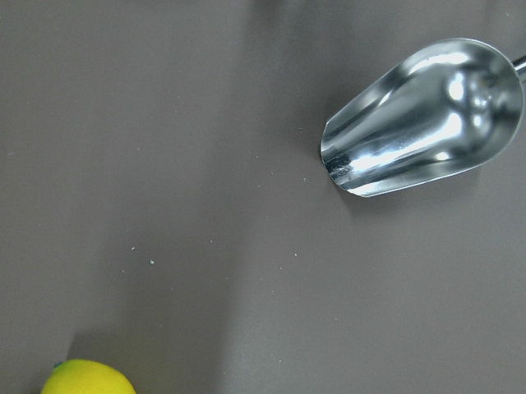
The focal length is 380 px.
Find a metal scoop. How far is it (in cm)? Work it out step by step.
Position in the image: (442, 112)
Edge pixels: (406, 59), (448, 176)
Size in the image = sqrt((448 - 406)^2 + (176 - 59)^2) = 124 px
True size ≈ 9.5 cm
Depth = focal length * true size / size in the image = 380 * 9.5 / 124 = 29.1 cm
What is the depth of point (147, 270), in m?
0.32
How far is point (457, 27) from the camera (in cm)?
32.3
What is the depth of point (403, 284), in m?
0.32
